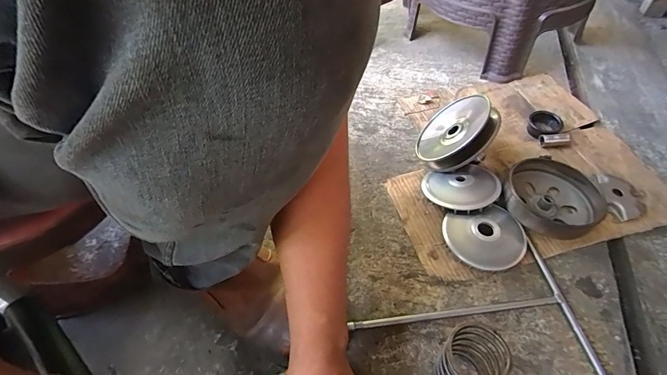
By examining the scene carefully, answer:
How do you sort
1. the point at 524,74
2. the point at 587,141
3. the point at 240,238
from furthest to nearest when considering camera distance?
the point at 524,74, the point at 587,141, the point at 240,238

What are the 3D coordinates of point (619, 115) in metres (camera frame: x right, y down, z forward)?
(0.561, -0.140, 0.680)

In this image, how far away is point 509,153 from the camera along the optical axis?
606mm

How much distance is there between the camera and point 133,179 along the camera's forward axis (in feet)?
0.454

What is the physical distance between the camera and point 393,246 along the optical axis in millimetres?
517

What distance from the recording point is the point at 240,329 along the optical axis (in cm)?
40.6

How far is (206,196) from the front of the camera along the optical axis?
158 mm

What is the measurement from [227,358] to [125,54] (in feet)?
1.405

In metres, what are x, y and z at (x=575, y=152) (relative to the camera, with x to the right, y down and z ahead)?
(0.423, -0.062, 0.605)

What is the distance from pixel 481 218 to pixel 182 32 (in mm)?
491

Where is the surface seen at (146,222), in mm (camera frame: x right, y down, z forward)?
(-97, 18, 180)

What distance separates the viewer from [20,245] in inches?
14.54

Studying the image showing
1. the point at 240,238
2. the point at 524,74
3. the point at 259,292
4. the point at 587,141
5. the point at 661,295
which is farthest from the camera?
the point at 524,74

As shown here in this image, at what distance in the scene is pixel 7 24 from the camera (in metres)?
0.090

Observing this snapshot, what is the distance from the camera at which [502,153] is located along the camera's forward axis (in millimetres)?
612

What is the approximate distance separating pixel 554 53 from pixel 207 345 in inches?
36.56

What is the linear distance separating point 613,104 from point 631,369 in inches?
21.33

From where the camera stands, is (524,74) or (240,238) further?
(524,74)

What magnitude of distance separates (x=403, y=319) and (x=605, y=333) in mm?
243

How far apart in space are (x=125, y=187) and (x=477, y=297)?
44.4cm

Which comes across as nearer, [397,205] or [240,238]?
[240,238]

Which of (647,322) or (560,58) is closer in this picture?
(647,322)

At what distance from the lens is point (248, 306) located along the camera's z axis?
0.403 metres
